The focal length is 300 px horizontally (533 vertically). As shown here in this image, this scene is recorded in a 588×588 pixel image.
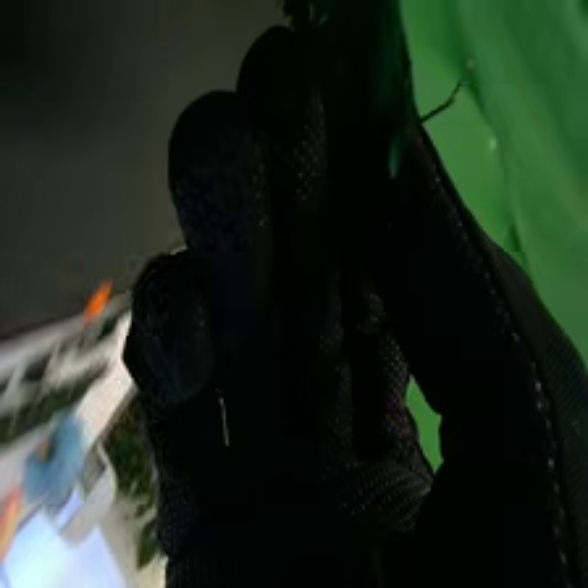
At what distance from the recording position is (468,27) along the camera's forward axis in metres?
1.10

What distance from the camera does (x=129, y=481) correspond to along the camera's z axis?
10.029 ft

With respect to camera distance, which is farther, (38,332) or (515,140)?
(515,140)

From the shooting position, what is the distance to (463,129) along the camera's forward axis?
3.803ft

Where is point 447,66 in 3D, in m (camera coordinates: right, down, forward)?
(0.582, -0.489, 1.135)

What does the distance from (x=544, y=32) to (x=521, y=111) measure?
0.16 m

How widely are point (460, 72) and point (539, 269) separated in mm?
556

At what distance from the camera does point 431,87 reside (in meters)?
1.16

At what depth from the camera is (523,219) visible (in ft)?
3.86

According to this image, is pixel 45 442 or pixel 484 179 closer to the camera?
pixel 45 442

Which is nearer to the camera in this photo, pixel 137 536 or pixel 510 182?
pixel 510 182

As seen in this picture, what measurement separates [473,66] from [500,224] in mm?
369

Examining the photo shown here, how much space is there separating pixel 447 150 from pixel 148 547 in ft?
11.11

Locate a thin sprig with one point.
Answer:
(439,108)

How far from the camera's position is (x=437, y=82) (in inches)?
45.37

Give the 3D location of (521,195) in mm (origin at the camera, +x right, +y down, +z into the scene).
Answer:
(890, -215, 1164)

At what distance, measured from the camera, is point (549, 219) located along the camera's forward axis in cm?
116.0

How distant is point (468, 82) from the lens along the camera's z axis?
3.708ft
